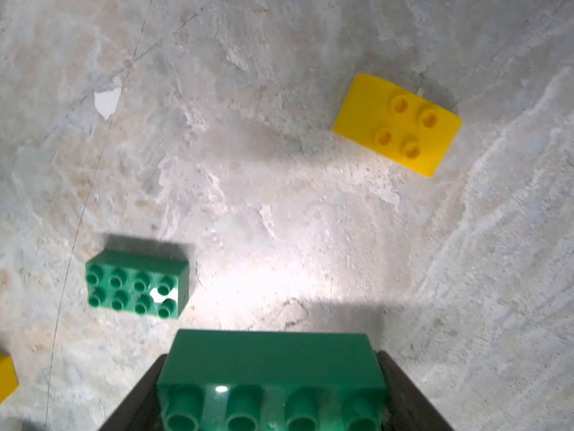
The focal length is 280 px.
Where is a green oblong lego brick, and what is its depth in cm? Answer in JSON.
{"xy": [271, 395], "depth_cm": 7.7}
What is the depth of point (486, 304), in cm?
19.2
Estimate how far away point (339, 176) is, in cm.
17.6
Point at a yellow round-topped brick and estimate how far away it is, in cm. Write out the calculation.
Pixel: (397, 124)
Edge pixels: (345, 99), (447, 149)
Apparent size = √((447 − 345)² + (149 − 99)²) = 114 px
Real size ≈ 6.0 cm
Depth = focal length × real size / apparent size = 280 × 6.0 / 114 = 14.7 cm
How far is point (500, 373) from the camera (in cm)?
20.5
